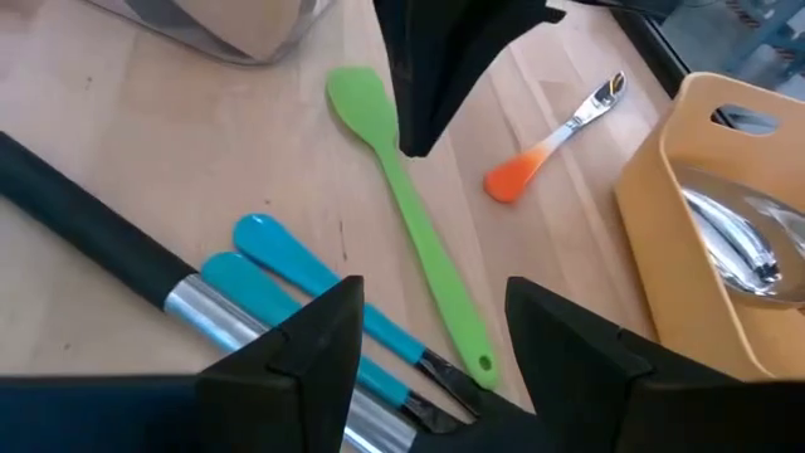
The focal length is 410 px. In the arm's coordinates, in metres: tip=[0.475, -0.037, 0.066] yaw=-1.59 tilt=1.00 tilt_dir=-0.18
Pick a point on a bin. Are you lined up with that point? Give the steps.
Bin: pixel (737, 215)
Spot straight below the gripper: (383, 368)
Error right in the image ≈ 0.197 m
Error up in the image ≈ 0.090 m
Image right, in the arm's axes = (cos(yaw), sin(yaw)) = (cos(-1.59), sin(-1.59)) = (-0.019, -1.000)
Image up, in the arm's axes = (-sin(yaw), cos(yaw)) = (1.000, -0.019)
Move = error right · image right + error up · image up = 0.197 · (-0.019, -1.000) + 0.090 · (1.000, -0.019) = (0.086, -0.199) m
New position = tip + move = (0.475, -0.037) + (0.086, -0.199) = (0.561, -0.236) m
Distance to move = √(0.086² + (-0.199)²) = 0.217 m
Lined up (within 0.02 m)? 0.217 ≥ 0.02, so no
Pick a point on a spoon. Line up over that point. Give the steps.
Spoon: pixel (427, 244)
Spot straight below the gripper: (383, 368)
Error right in the image ≈ 0.022 m
Error up in the image ≈ 0.064 m
Image right, in the arm's axes = (cos(yaw), sin(yaw)) = (cos(-1.59), sin(-1.59)) = (-0.019, -1.000)
Image up, in the arm's axes = (-sin(yaw), cos(yaw)) = (1.000, -0.019)
Move = error right · image right + error up · image up = 0.022 · (-0.019, -1.000) + 0.064 · (1.000, -0.019) = (0.064, -0.023) m
New position = tip + move = (0.475, -0.037) + (0.064, -0.023) = (0.539, -0.060) m
Distance to move = √(0.064² + (-0.023)²) = 0.068 m
Already lined up (within 0.02 m)? 0.068 ≥ 0.02, so no
